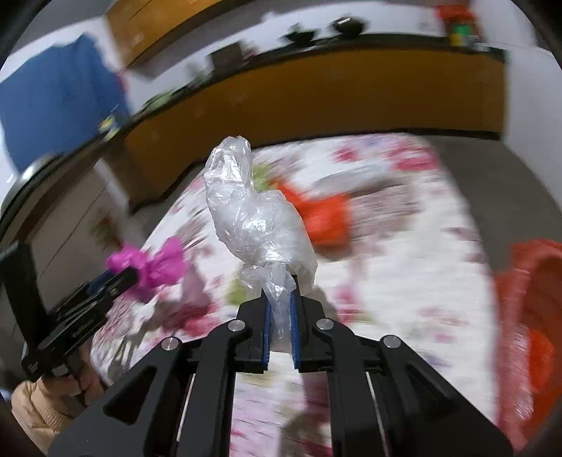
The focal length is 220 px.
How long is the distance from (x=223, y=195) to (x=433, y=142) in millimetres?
1746

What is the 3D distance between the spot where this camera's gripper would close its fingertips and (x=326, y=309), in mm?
89

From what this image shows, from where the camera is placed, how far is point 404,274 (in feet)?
0.627

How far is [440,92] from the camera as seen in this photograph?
1.024 metres

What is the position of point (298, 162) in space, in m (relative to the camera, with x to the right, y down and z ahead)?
(0.036, -0.133, 0.419)

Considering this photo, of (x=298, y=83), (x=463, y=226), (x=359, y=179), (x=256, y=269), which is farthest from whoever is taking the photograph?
(x=298, y=83)

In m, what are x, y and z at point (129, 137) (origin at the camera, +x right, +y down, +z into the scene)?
(-1.217, -0.736, 1.318)

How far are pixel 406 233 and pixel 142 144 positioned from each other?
1.939 m

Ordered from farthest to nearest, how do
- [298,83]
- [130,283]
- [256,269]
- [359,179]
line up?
[298,83], [359,179], [130,283], [256,269]

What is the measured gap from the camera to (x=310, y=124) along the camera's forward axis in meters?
1.549

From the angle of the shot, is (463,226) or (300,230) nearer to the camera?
(300,230)

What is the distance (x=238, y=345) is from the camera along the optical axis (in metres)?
0.069

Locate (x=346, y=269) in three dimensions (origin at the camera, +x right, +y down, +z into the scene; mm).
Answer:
(70, 44, 220)

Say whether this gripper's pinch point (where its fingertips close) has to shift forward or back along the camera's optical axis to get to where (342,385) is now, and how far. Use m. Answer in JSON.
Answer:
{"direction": "back", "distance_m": 0.082}

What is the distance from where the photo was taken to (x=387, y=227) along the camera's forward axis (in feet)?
0.788

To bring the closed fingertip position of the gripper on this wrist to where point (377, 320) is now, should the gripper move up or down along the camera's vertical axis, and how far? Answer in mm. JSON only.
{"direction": "down", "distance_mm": 47}

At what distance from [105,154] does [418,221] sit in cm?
224.5

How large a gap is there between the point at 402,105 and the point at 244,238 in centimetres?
170.8

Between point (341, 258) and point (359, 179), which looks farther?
point (359, 179)

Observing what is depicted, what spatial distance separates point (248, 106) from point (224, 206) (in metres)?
1.713

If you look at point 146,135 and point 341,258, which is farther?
point 146,135

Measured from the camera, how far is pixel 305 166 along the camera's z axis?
1.310 ft

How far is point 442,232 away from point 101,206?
43.45 inches

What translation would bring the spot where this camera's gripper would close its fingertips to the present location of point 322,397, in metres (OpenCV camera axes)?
(0.034, 0.102, 0.006)

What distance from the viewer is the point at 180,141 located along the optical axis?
1.850m

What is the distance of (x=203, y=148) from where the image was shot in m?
1.902

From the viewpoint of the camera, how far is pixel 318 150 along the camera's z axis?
42.7cm
